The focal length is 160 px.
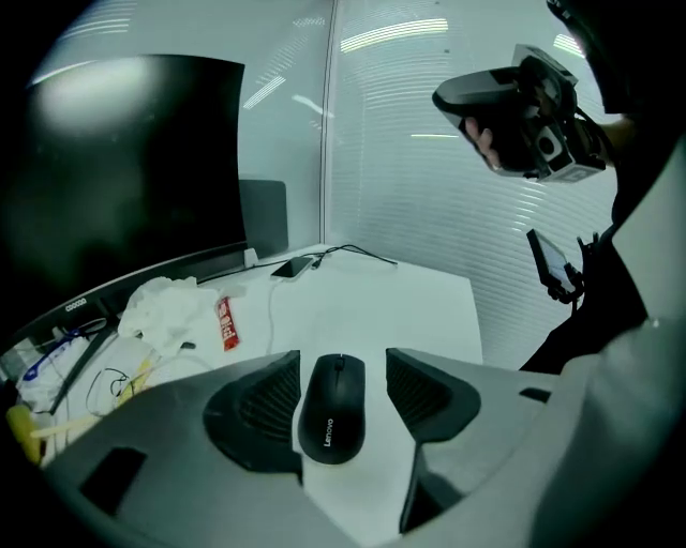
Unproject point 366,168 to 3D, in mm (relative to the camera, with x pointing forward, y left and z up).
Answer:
(545, -81, 390)

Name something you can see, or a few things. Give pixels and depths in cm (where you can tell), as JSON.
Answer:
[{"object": "black computer mouse", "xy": [331, 410]}, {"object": "white desk", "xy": [417, 310], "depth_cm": 29.8}]

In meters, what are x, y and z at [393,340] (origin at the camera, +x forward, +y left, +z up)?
(0.230, -0.075, -0.105)

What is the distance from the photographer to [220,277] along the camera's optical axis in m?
0.366

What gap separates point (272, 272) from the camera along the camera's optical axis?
42.5cm

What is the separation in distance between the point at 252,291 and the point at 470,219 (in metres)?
0.635

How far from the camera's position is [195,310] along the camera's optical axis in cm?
20.7

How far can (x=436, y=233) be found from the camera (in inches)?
19.18

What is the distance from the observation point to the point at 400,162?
0.475m

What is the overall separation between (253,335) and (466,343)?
0.341m

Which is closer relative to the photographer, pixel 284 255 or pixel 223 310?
pixel 223 310

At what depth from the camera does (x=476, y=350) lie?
20.0 cm

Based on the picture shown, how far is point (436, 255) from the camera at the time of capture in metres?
0.506

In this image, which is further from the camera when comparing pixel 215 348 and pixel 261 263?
pixel 261 263

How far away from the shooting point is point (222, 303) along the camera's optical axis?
0.268 m

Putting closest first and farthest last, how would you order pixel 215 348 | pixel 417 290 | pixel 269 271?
pixel 215 348 → pixel 417 290 → pixel 269 271

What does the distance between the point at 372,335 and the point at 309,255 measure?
39.0 cm

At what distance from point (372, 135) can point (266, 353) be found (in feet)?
2.334
